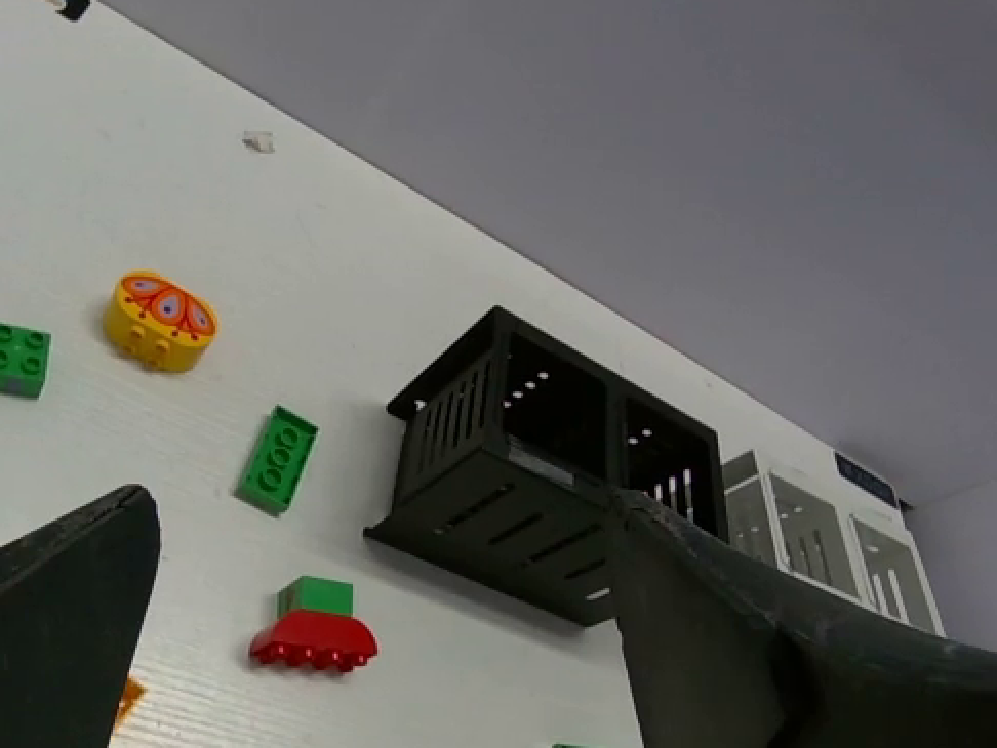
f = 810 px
If the green lego near (15, 357) tows the red arched lego near (314, 638) behind it, which way is the pair heading in the image, left or right?
A) right
B) left
Answer: B) left
Horizontally in the camera view, the space between the green lego near (15, 357) and the red arched lego near (314, 638) lies on which side of the green lego near (15, 357), right or left?
A) left
B) right
Answer: B) right
